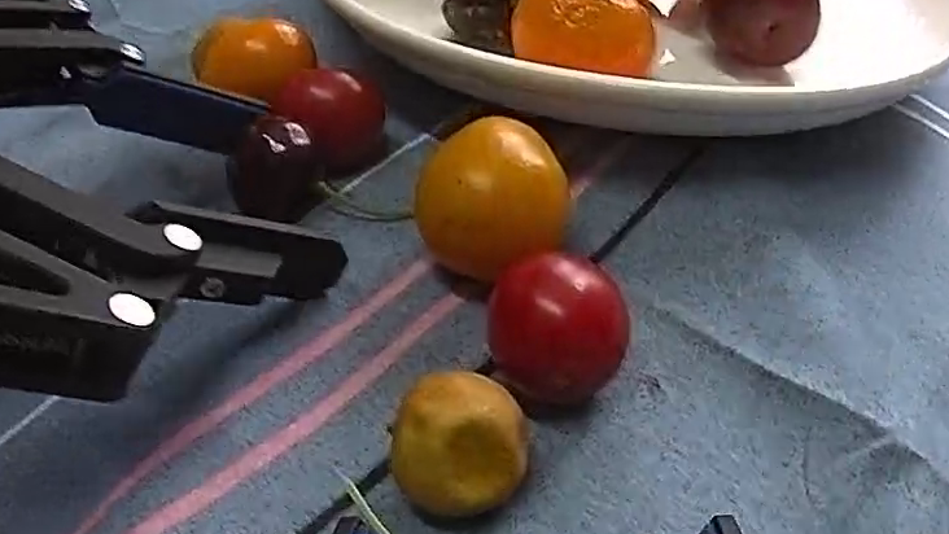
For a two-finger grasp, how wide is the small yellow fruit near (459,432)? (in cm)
about 2.5 cm
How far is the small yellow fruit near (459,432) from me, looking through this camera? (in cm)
about 14.2 cm
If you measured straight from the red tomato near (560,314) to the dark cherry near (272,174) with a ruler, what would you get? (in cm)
about 8.9 cm
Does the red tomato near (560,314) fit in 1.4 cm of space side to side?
no
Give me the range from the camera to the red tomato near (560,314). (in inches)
about 6.2 in
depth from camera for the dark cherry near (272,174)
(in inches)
about 7.6 in
